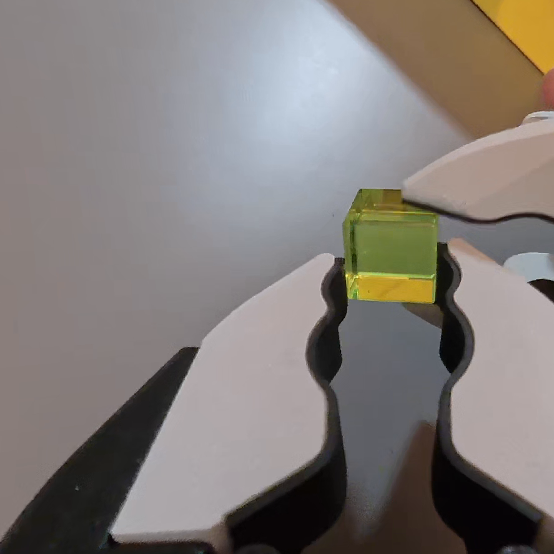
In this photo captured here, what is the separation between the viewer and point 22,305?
0.154m

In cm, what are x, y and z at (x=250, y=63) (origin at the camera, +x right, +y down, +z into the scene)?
(-0.8, -9.2, 23.0)

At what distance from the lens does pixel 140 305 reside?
16.5cm

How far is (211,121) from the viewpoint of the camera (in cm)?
20.7

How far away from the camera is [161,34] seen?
0.712ft

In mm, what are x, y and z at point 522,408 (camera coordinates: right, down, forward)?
(39, 21, 72)

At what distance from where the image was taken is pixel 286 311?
0.341ft

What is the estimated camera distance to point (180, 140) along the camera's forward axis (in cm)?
19.7

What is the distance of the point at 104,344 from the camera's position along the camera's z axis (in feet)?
0.513

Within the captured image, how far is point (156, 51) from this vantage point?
21.2 cm

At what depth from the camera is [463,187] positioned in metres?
0.117

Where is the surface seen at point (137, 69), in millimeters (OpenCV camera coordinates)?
(-47, -76, 205)
